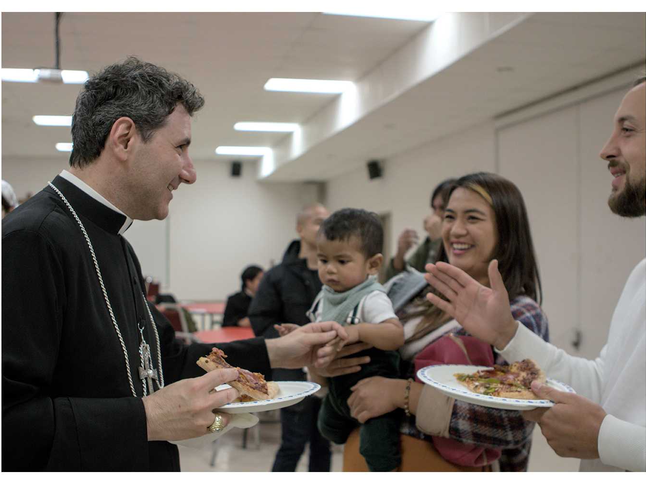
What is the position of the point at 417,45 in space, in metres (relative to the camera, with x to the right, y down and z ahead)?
(1.05, -2.17, 5.94)

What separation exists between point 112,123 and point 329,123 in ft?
25.4

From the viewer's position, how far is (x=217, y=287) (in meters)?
14.3

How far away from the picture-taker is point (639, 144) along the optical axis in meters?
1.35

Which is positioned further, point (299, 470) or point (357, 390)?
point (299, 470)

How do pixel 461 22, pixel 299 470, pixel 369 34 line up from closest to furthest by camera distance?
pixel 299 470 < pixel 461 22 < pixel 369 34

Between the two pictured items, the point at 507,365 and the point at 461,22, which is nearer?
the point at 507,365

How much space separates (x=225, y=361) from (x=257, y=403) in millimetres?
390

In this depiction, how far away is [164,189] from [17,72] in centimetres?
678

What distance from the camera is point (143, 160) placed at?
128cm

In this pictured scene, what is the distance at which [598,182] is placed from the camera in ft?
18.3

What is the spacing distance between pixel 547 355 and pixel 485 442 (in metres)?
0.32

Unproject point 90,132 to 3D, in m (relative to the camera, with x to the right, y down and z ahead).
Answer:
(-0.54, -0.26, 1.26)

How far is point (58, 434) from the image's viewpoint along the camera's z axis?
1.04 metres

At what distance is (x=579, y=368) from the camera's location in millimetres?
1701

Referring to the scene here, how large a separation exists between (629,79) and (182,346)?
16.1 ft

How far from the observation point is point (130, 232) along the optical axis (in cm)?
1315

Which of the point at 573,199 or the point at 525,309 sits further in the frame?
the point at 573,199

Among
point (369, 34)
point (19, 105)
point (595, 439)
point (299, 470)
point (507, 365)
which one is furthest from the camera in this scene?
point (19, 105)

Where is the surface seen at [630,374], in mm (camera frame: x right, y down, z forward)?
(799, 344, 1397)

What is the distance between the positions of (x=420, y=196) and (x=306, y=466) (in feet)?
20.4

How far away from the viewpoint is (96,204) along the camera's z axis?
1.29 metres

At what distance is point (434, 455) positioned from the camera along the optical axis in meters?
1.71
